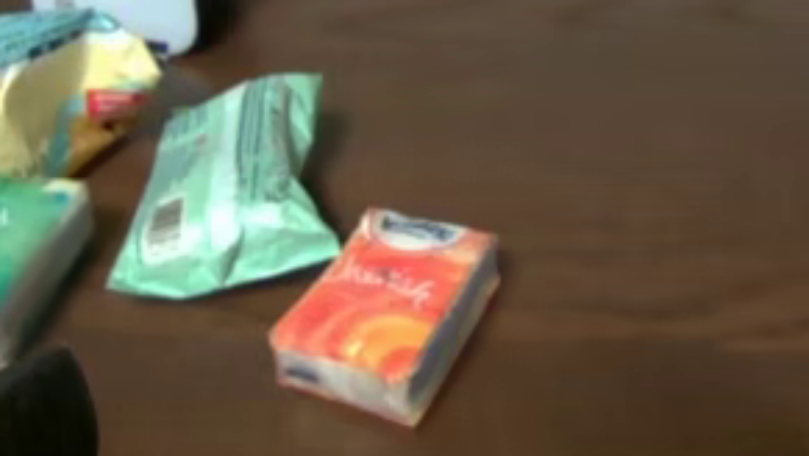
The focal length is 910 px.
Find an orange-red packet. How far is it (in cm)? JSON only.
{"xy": [368, 337], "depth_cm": 28.4}
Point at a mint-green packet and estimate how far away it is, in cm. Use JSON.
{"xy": [226, 226], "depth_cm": 32.8}
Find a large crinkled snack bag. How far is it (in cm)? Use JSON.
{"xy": [4, 95], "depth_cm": 35.7}
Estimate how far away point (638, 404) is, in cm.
29.4
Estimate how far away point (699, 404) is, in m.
0.29
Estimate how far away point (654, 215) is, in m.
0.38
